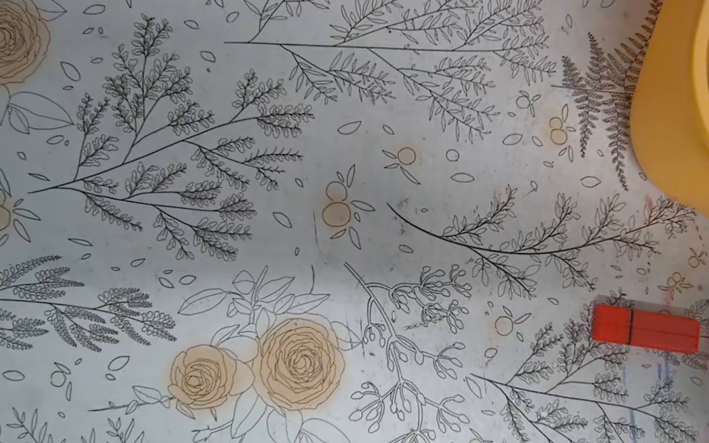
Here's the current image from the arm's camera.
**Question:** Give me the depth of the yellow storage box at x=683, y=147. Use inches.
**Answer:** 7 in

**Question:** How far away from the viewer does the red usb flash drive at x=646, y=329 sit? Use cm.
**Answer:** 20 cm

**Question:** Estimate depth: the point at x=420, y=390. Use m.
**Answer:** 0.21 m

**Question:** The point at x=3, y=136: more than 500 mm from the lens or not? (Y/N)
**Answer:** N

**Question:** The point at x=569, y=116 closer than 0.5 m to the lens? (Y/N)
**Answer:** Y

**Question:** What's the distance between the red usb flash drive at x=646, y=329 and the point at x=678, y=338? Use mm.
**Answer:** 18 mm

